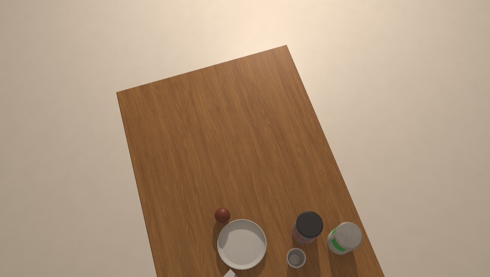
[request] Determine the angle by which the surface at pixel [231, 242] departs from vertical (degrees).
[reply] 90
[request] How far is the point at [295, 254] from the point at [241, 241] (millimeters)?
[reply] 146
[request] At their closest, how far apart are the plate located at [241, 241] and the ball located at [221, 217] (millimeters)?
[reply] 5
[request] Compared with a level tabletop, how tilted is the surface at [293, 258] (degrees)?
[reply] 1
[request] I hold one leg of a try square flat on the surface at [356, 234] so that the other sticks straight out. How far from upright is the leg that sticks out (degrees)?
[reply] 0
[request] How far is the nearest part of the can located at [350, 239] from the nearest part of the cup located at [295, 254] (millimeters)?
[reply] 71
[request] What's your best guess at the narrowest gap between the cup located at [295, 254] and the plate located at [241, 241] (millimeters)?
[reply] 57
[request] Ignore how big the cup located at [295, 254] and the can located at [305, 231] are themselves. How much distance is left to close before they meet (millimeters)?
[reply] 20
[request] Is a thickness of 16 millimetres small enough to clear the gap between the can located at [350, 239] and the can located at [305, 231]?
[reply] yes
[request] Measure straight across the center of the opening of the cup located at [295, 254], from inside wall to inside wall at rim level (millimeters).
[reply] 42
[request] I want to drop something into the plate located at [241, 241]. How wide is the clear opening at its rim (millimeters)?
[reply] 126
